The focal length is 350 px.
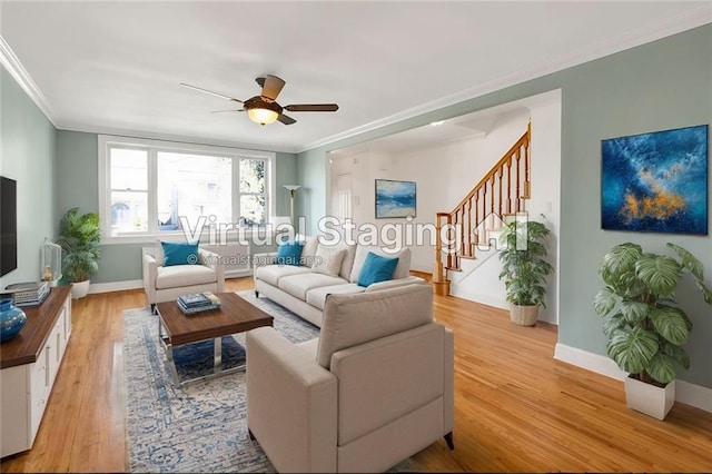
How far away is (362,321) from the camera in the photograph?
1573mm

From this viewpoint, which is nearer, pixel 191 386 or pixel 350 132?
pixel 191 386

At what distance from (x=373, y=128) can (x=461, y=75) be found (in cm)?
195

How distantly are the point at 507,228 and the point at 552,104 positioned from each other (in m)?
1.42

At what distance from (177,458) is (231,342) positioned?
1.61 meters

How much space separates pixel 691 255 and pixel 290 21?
2995mm

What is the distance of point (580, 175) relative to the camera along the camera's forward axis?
2.87m

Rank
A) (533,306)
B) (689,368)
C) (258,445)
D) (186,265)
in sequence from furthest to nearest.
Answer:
(186,265)
(533,306)
(689,368)
(258,445)

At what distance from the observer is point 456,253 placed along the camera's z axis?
5.29 metres

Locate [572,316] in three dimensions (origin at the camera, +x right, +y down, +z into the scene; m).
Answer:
(1.83, 0.67, 2.97)

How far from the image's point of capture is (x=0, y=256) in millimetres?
2590

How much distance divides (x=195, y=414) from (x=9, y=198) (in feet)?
7.55

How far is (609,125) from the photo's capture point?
269 cm

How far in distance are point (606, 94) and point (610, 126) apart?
254 mm

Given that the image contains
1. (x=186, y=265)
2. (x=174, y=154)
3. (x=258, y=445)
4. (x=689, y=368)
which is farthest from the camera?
(x=174, y=154)

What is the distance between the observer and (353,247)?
427cm

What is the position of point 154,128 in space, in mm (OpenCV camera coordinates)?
(-3060, -1644, 5309)

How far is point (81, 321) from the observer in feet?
13.1

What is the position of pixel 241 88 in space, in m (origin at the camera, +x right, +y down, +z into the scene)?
(-1.17, -1.53, 3.61)

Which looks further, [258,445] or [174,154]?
[174,154]

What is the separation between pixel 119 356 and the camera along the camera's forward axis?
3045 mm

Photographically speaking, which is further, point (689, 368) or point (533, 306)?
point (533, 306)

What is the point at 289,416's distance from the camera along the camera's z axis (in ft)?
4.83
